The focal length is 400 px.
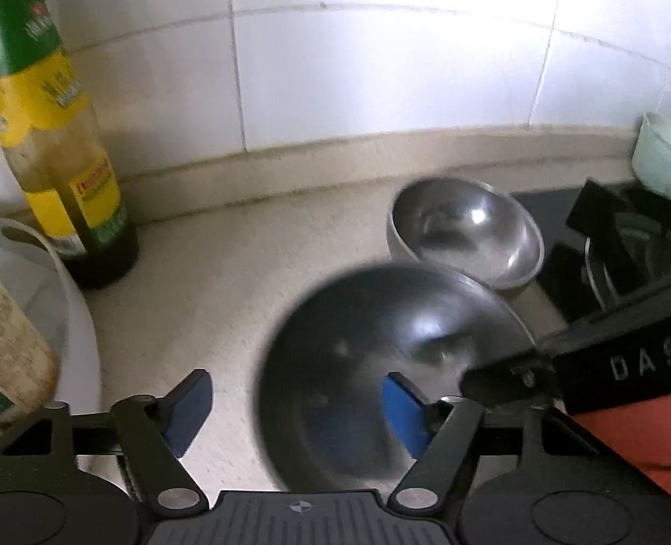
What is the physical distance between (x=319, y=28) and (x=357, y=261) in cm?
18.7

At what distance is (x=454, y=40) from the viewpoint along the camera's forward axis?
12.21 inches

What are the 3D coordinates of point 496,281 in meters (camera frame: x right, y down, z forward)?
(0.114, 0.006, 0.270)

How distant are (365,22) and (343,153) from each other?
0.120 metres

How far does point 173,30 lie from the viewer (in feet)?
0.767

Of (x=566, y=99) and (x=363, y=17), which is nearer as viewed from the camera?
(x=363, y=17)

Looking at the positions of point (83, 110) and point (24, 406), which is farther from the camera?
point (83, 110)

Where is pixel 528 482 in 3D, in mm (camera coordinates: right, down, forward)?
(37, 38, 61)

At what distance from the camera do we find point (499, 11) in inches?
11.68

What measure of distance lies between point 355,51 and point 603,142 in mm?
393

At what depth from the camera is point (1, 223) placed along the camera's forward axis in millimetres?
247

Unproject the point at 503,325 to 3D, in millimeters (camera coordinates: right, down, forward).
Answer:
(70, 21, 155)

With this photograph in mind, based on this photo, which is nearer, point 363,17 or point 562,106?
point 363,17

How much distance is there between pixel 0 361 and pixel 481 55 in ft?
1.406

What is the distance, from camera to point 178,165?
317 millimetres

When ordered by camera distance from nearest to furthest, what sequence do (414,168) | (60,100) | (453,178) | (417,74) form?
(60,100), (453,178), (417,74), (414,168)

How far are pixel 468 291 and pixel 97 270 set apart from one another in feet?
0.830

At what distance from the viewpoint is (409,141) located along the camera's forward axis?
0.364 metres

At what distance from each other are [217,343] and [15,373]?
136 millimetres

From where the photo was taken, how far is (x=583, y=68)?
0.369m

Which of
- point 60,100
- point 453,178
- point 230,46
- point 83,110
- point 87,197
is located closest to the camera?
point 60,100

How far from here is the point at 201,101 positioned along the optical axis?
0.932 ft

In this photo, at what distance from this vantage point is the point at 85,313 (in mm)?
224
